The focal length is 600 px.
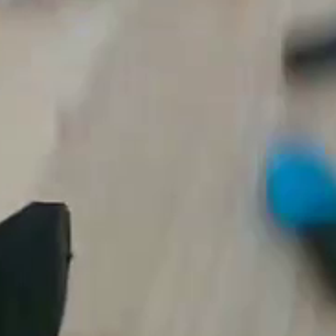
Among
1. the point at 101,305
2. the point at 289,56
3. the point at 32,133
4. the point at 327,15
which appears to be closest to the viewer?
the point at 101,305

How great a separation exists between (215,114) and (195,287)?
2.75 inches

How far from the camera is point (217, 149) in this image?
230 millimetres

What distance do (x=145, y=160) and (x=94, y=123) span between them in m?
0.02

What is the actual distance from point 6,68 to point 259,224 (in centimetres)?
11.4

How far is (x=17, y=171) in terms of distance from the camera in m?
0.21

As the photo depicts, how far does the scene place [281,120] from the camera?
240mm

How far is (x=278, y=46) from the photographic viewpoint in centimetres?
25.8

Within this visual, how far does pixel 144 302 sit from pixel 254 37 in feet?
0.41

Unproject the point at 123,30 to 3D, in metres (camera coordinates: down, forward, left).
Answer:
(-0.059, 0.248, 0.019)

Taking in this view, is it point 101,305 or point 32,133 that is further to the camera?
point 32,133

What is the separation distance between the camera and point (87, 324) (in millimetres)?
193

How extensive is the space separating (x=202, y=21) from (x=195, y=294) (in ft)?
0.39

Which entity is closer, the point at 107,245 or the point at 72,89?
the point at 107,245

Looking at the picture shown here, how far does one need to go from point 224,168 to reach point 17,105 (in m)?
0.08

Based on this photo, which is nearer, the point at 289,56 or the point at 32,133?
the point at 32,133

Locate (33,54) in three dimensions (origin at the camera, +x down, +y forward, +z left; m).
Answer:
(-0.046, 0.236, 0.054)

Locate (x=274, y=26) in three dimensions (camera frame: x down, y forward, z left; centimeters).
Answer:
(-6.3, 26.3, -4.8)

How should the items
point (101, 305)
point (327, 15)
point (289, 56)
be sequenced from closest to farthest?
1. point (101, 305)
2. point (289, 56)
3. point (327, 15)

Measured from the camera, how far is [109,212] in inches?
8.33

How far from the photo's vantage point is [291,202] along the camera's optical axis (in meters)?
0.21

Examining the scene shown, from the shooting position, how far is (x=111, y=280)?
0.20m

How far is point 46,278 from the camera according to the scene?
3.51 inches
